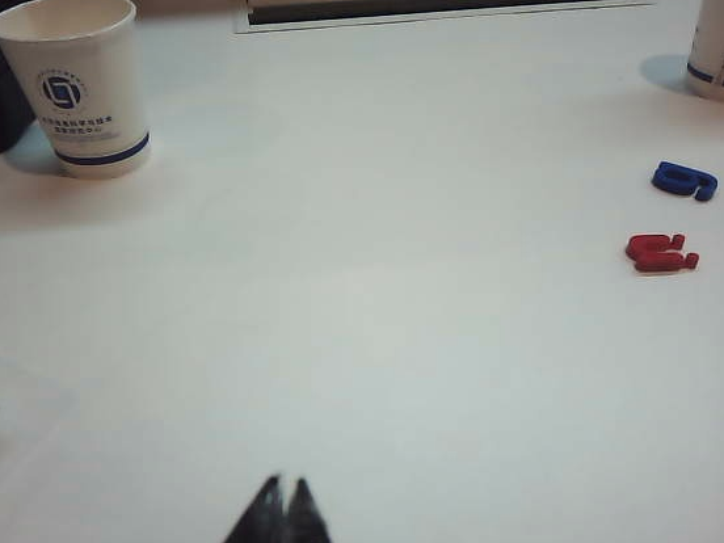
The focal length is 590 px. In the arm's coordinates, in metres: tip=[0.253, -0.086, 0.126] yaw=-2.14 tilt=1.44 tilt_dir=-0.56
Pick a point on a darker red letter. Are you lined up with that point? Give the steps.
Darker red letter: at (663, 253)
Spot straight below the gripper: below the image
Offset right in the image ≈ 0.154 m
Offset up in the image ≈ 0.178 m
Image right, in the arm's axes = (cos(yaw), sin(yaw)) = (cos(-2.14), sin(-2.14)) = (-0.539, -0.842)
Image up, in the arm's axes = (-sin(yaw), cos(yaw)) = (0.842, -0.539)
Move = offset right × image right + offset up × image up = 0.154 × (-0.539, -0.842) + 0.178 × (0.842, -0.539) = (0.067, -0.226) m
New position = tip + move = (0.253, -0.086) + (0.067, -0.226) = (0.320, -0.312) m
Distance to move = √(0.067² + (-0.226)²) = 0.236 m
Lined up (within 0.02 m)? 0.236 ≥ 0.02, so no
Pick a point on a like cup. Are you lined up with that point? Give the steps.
Like cup: at (71, 79)
Spot straight below the gripper: below the image
Offset right in the image ≈ -0.133 m
Offset up in the image ≈ 0.246 m
Image right, in the arm's axes = (cos(yaw), sin(yaw)) = (cos(-2.14), sin(-2.14)) = (-0.539, -0.842)
Image up, in the arm's axes = (-sin(yaw), cos(yaw)) = (0.842, -0.539)
Move = offset right × image right + offset up × image up = -0.133 × (-0.539, -0.842) + 0.246 × (0.842, -0.539) = (0.279, -0.021) m
New position = tip + move = (0.253, -0.086) + (0.279, -0.021) = (0.532, -0.107) m
Distance to move = √(0.279² + (-0.021)²) = 0.280 m
Lined up (within 0.02 m)? 0.280 ≥ 0.02, so no
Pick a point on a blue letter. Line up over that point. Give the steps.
Blue letter: at (685, 180)
Spot straight below the gripper: below the image
Offset right in the image ≈ 0.194 m
Offset up in the image ≈ 0.245 m
Image right, in the arm's axes = (cos(yaw), sin(yaw)) = (cos(-2.14), sin(-2.14)) = (-0.539, -0.842)
Image up, in the arm's axes = (-sin(yaw), cos(yaw)) = (0.842, -0.539)
Move = offset right × image right + offset up × image up = 0.194 × (-0.539, -0.842) + 0.245 × (0.842, -0.539) = (0.102, -0.295) m
New position = tip + move = (0.253, -0.086) + (0.102, -0.295) = (0.355, -0.381) m
Distance to move = √(0.102² + (-0.295)²) = 0.312 m
Lined up before moving (within 0.02 m)? 0.312 ≥ 0.02, so no
